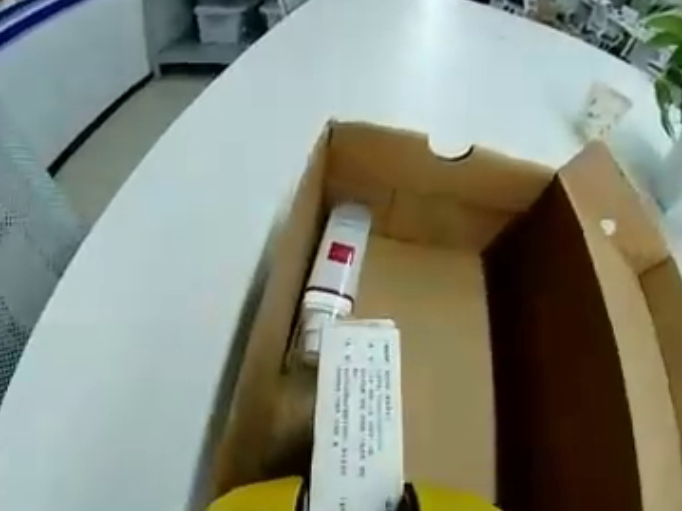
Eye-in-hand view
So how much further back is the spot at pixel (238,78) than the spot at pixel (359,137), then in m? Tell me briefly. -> 0.226m, approximately.
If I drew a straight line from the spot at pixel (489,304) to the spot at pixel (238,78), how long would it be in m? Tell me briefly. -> Somewhere around 0.404m.
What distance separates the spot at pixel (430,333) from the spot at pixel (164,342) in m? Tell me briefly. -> Around 0.165m, point to point.
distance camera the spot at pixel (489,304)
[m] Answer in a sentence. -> The spot at pixel (489,304) sits about 0.264m away.
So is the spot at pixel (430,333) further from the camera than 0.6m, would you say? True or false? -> false
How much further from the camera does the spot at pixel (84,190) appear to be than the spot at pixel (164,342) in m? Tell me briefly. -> Roughly 1.229m.
